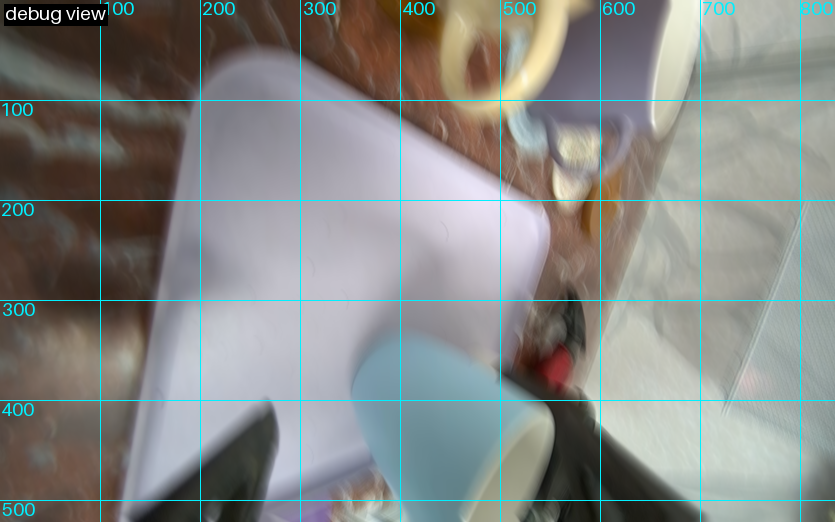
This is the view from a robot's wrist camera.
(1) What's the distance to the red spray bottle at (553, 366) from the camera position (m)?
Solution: Estimated at 0.390 m.
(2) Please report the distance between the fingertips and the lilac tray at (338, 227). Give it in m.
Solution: It's 0.104 m.
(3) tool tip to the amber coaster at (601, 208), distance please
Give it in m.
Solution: 0.432 m.
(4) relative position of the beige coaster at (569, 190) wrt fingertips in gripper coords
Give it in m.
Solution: 0.179 m right, 0.004 m up and 0.270 m forward.
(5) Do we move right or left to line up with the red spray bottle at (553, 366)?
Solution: That's right.
